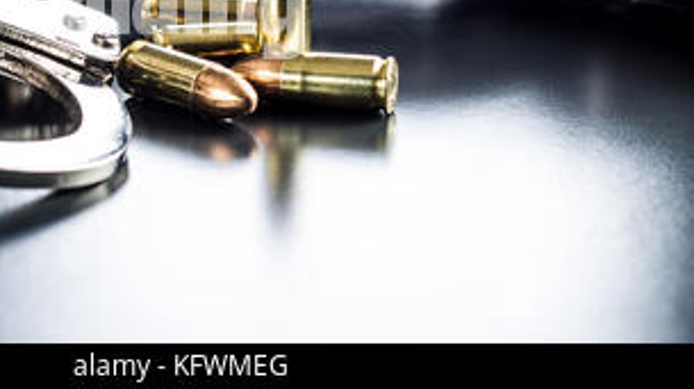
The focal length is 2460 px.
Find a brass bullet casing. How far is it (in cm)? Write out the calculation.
Pixel: (326, 80)
Edge pixels: (233, 67), (397, 85)
Apparent span = √((397 - 233)² + (85 - 67)²) = 165 px
Physical span ≈ 2.9 cm
Depth = focal length × physical span / apparent span = 2460 × 2.9 / 165 = 43.2 cm
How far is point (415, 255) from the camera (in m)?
0.377
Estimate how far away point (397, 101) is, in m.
0.434
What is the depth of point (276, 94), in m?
0.429
